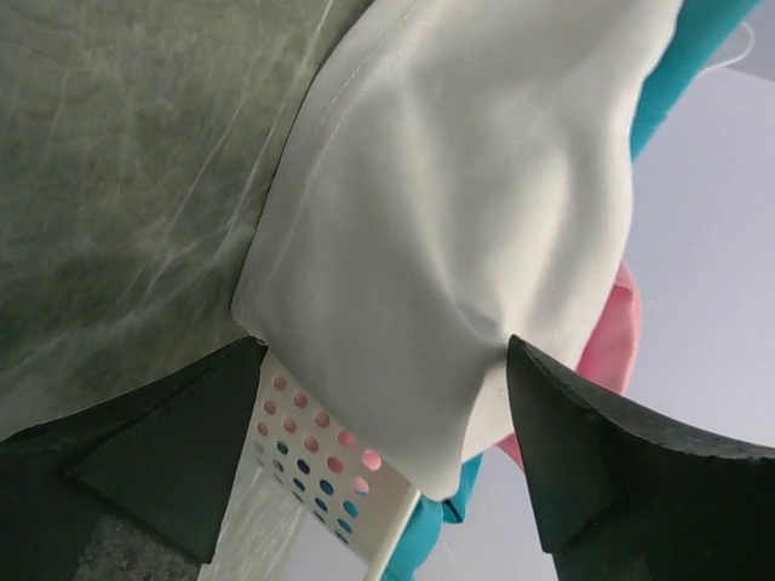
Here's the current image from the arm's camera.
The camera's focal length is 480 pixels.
<question>I need to know whether the white cloth at (448, 208) is less than 0.1 meters from the hand's fingertips.</question>
<answer>yes</answer>
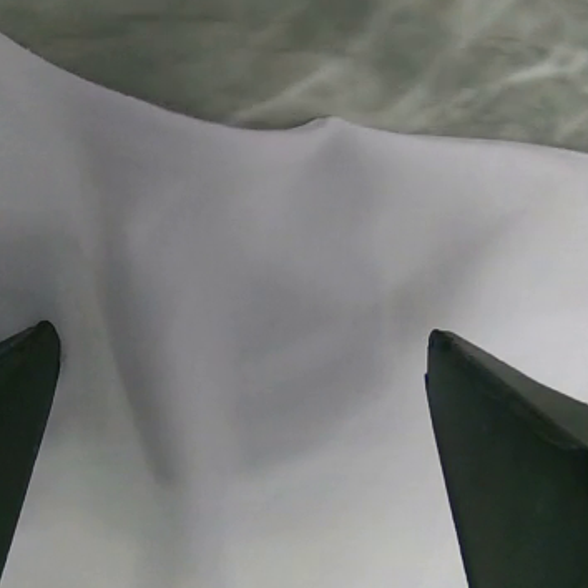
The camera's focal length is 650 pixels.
<question>I need to know whether the white cloth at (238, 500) is less than 0.039 meters from the hand's fingertips.</question>
<answer>no</answer>
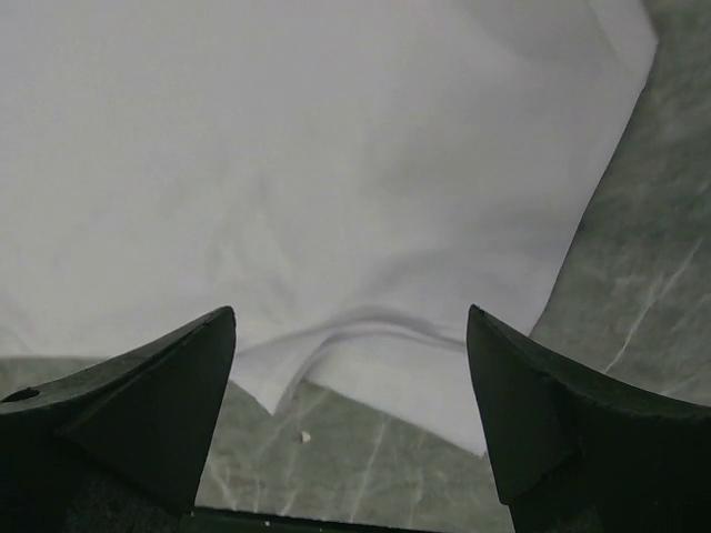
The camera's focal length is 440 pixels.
<question>I need to know whether the white cloth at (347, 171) is less than 0.06 meters from the hand's fingertips.</question>
<answer>no</answer>
